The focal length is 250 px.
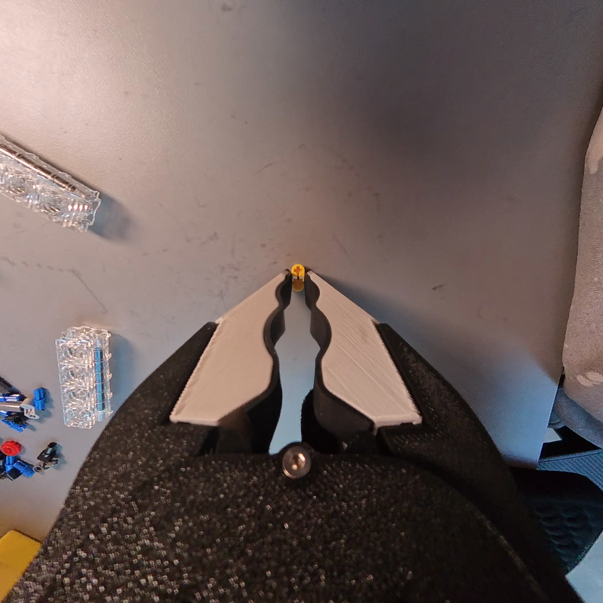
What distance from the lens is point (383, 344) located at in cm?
8.7

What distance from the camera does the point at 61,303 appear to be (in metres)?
0.159

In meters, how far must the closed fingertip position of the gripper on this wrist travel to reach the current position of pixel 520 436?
0.212

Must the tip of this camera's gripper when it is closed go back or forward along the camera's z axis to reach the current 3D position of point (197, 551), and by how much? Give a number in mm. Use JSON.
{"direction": "back", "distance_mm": 112}

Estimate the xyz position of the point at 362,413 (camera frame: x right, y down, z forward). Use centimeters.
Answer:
(1.6, 2.9, 6.5)

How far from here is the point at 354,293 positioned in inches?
6.22

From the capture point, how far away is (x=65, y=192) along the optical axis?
12.3cm

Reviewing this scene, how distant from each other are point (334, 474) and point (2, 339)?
234mm

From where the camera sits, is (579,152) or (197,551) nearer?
(197,551)

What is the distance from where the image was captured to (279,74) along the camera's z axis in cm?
12.1

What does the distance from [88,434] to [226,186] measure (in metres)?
0.214

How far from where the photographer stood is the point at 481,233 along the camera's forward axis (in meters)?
0.146

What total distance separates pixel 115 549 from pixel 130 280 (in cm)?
14.6

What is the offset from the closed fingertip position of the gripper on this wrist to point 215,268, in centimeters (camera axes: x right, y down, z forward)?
(-5.2, -0.5, 0.0)

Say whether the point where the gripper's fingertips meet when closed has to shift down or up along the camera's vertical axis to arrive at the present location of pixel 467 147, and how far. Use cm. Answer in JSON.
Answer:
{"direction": "up", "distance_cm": 6.5}

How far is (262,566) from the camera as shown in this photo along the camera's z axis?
4.0 cm

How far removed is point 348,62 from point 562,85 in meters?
0.104

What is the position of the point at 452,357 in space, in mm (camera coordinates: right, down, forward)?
(104, 39, 174)

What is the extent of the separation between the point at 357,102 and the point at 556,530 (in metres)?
0.348

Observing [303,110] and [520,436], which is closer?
[303,110]

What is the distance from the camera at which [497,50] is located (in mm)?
118

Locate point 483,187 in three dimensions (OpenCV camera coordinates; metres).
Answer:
(0.099, -0.062, 0.138)

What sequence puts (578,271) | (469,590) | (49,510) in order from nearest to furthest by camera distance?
(469,590) < (578,271) < (49,510)

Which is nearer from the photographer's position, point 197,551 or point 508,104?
point 197,551

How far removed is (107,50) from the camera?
0.117m

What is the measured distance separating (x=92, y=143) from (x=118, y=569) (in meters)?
0.171

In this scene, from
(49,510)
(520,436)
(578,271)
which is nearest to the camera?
(578,271)
